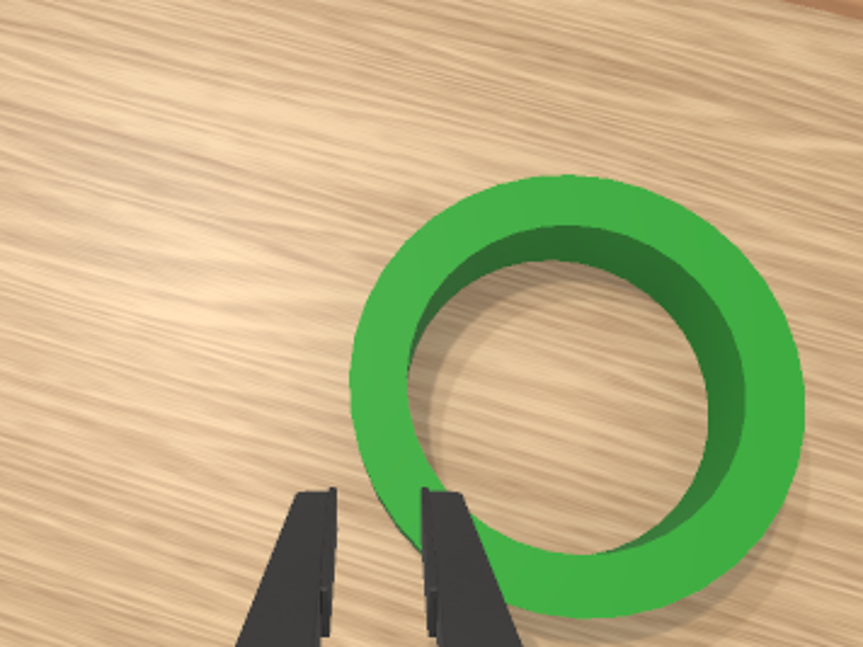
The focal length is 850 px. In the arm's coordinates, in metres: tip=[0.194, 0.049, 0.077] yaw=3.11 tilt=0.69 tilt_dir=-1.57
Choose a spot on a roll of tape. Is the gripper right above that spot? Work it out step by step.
Roll of tape: pixel (701, 308)
Spot straight below the gripper: (387, 534)
Error right in the image ≈ 0.075 m
Error up in the image ≈ 0.052 m
Image right, in the arm's axes = (cos(yaw), sin(yaw)) = (cos(3.11), sin(3.11)) = (-1.000, 0.032)
Image up, in the arm's axes = (-sin(yaw), cos(yaw)) = (-0.032, -1.000)
Move = error right * image right + error up * image up = 0.075 * (-1.000, 0.032) + 0.052 * (-0.032, -1.000) = (-0.077, -0.050) m
New position = tip + move = (0.194, 0.049) + (-0.077, -0.050) = (0.117, -0.001) m
Distance to move = sqrt((-0.077)^2 + (-0.050)^2) = 0.092 m
Lined up (within 0.02 m)? 0.092 >= 0.02, so no
